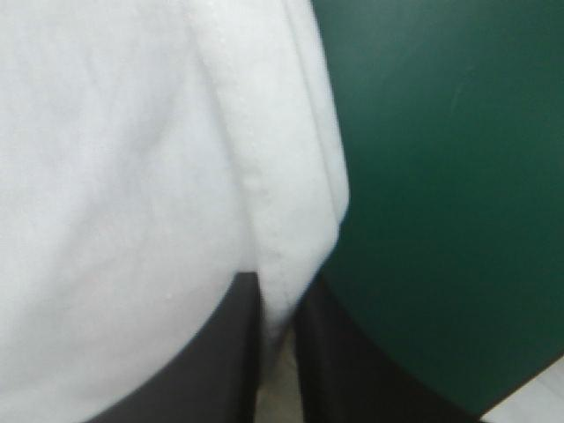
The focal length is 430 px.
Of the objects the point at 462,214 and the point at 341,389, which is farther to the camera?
the point at 462,214

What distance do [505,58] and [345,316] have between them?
0.208 feet

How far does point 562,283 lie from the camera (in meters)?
0.114

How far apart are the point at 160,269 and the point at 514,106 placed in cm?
9.0

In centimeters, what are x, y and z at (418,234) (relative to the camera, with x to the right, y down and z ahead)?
(3.4, 1.1, 10.6)

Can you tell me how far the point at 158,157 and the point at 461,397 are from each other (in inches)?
4.29

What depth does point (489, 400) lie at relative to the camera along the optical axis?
0.130 meters

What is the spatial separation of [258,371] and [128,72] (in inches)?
3.01

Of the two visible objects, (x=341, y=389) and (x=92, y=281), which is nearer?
(x=341, y=389)

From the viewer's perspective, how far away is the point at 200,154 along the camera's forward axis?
3.99 inches

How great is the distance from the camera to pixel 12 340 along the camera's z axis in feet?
0.368

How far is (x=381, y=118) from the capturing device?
95 mm

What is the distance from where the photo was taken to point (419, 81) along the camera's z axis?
9.2cm

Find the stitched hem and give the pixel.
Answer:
(282,221)

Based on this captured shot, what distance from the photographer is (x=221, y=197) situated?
10.5 centimetres

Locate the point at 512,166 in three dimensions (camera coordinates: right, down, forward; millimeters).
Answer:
(53, -5, 100)

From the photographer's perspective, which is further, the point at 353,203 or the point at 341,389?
the point at 353,203

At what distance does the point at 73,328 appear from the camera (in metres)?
0.113
